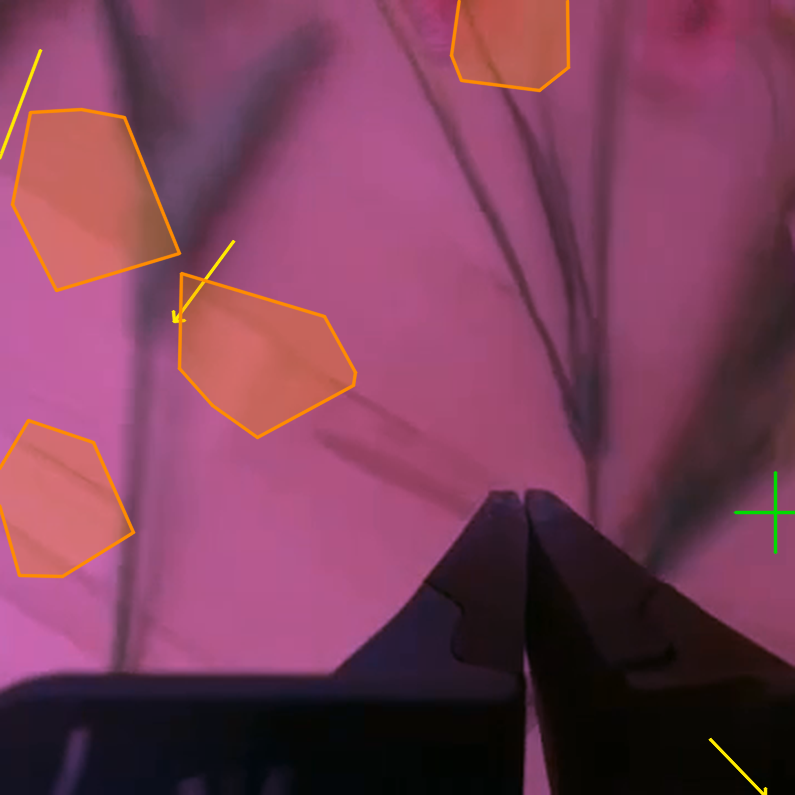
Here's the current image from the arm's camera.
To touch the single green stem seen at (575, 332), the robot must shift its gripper 2.3 centimetres right, 0.4 centimetres up and 8.8 centimetres forward.
